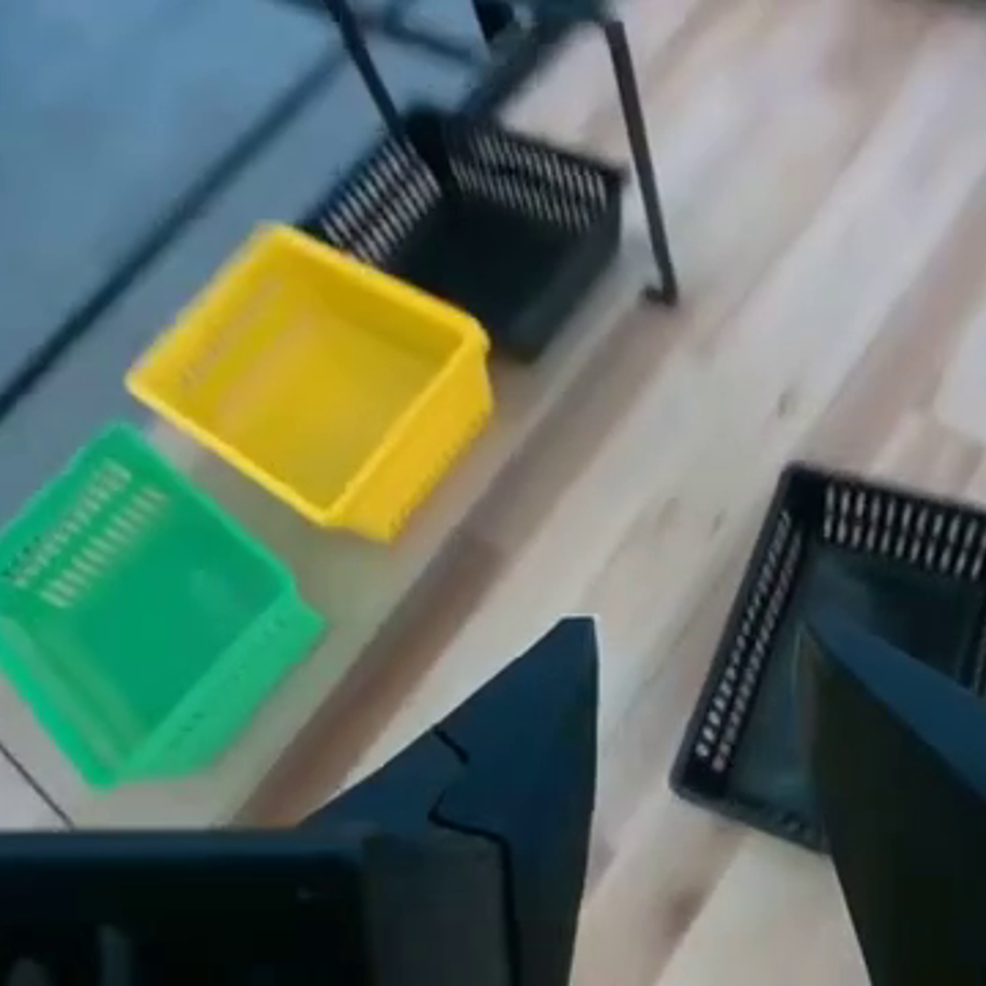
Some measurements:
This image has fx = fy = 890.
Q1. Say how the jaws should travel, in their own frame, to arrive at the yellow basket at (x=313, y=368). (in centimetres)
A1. left: 17.3 centimetres, down: 4.1 centimetres, forward: 38.0 centimetres

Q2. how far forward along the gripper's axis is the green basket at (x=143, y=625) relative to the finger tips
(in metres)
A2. 0.301 metres

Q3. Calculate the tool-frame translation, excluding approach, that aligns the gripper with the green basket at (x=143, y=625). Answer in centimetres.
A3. left: 24.8 centimetres, down: 15.6 centimetres

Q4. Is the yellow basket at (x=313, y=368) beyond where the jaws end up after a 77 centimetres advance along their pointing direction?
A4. no

